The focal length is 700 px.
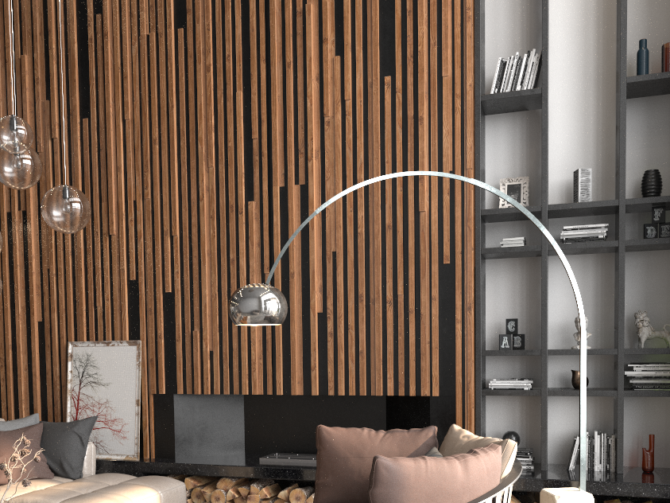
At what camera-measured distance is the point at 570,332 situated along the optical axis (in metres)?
5.23

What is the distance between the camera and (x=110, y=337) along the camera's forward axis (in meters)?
5.87

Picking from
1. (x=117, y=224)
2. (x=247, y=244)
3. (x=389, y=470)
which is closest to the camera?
(x=389, y=470)

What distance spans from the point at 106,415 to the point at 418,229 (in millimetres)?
3009

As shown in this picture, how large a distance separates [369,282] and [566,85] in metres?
2.06

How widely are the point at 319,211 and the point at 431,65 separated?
6.37 feet

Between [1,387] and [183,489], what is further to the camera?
[1,387]

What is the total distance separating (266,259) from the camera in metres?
5.50

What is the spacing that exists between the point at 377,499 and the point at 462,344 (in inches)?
89.4

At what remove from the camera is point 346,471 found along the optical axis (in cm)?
398

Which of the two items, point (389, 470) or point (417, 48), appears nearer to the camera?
point (389, 470)

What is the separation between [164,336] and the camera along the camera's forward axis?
5740mm

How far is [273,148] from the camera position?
5.60 metres

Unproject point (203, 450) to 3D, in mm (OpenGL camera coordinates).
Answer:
(-1123, -1671, -5706)

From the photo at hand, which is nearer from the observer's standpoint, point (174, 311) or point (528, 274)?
point (528, 274)

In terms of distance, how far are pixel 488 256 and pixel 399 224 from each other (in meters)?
0.73

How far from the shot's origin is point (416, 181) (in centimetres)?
525

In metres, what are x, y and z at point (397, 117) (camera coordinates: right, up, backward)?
(0.46, 0.95, -5.34)

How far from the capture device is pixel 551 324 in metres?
5.28

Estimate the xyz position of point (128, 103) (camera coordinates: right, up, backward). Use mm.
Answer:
(-1702, 1193, -6055)

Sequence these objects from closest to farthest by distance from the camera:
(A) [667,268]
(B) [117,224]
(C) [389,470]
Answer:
(C) [389,470] < (A) [667,268] < (B) [117,224]

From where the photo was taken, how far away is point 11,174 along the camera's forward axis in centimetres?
364

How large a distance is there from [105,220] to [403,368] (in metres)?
2.84
